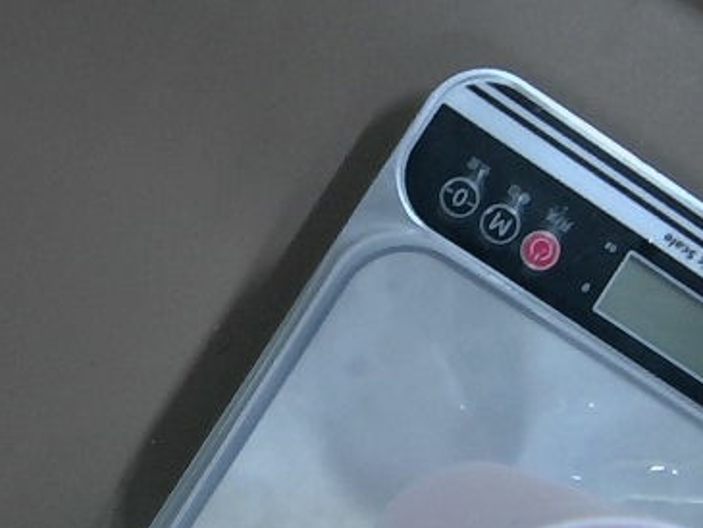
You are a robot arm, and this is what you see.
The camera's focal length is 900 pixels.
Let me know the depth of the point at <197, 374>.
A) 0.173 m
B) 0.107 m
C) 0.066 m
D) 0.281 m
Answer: D
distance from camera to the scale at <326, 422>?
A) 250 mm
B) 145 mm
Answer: A
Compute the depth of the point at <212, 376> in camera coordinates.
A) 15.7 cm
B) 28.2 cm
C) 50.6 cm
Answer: B
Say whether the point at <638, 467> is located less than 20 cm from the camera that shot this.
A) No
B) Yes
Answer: A
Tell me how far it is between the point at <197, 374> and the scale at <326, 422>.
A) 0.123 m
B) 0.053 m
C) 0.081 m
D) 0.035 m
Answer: B
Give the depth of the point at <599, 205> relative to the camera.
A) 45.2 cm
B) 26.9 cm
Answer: B
